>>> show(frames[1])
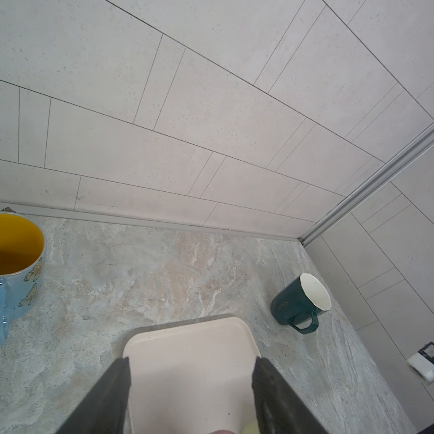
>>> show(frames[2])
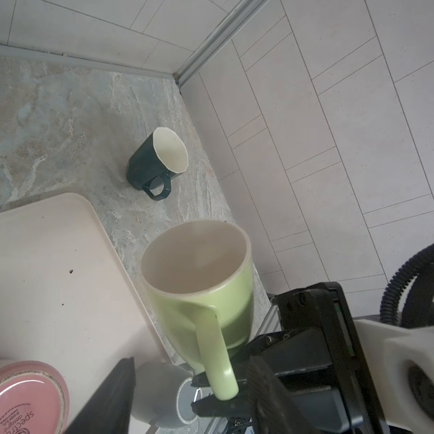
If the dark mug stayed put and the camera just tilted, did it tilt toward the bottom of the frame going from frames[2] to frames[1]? no
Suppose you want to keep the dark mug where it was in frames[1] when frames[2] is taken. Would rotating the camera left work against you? no
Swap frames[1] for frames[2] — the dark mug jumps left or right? left
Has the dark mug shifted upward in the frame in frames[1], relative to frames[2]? no
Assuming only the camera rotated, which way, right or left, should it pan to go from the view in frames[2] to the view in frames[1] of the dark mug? left
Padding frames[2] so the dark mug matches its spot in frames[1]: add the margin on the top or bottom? top
